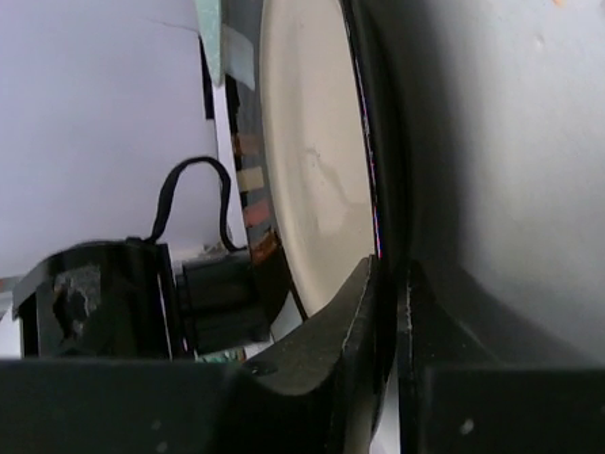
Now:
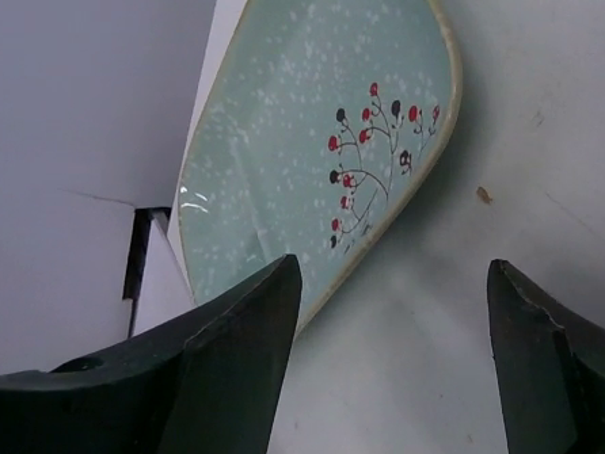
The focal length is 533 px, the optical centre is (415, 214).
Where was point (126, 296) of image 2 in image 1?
[208, 116]
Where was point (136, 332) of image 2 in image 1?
[217, 144]
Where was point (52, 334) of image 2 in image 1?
[158, 147]
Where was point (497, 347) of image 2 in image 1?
on the gripper
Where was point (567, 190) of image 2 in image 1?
out of view
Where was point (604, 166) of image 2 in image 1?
out of view
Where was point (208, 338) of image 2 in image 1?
on the gripper
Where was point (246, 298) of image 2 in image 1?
on the gripper
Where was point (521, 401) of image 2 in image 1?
on the gripper
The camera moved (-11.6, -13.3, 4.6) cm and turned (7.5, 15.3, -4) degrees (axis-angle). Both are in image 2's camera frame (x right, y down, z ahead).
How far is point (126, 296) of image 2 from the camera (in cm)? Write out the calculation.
In image 1: (208, 116)
Lens distortion: small
With the camera's turn undone = (208, 116) rotated by (-7.5, -15.3, 4) degrees = (33, 156)
Disparity in y = 156 − 296 = -140 px
Pixels from centre = 156 − 214 = -58 px
Depth = (focal length × move down − pixels from centre × move ahead) ÷ disparity = (533 × (-13.3) − (-58) × 4.6) ÷ (-140) = (-7088.9 − (-266.8)) ÷ (-140) = -6822.1 ÷ (-140) = 48.7 cm
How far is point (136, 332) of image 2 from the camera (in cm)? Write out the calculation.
In image 1: (217, 144)
Lens distortion: small
With the camera's turn undone = (217, 144) rotated by (-7.5, -15.3, 4) degrees = (40, 188)
Disparity in y = 188 − 332 = -144 px
Pixels from centre = 188 − 214 = -26 px
Depth = (focal length × move down − pixels from centre × move ahead) ÷ disparity = (533 × (-13.3) − (-26) × 4.6) ÷ (-144) = (-7088.9 − (-119.6)) ÷ (-144) = -6969.3 ÷ (-144) = 48.4 cm
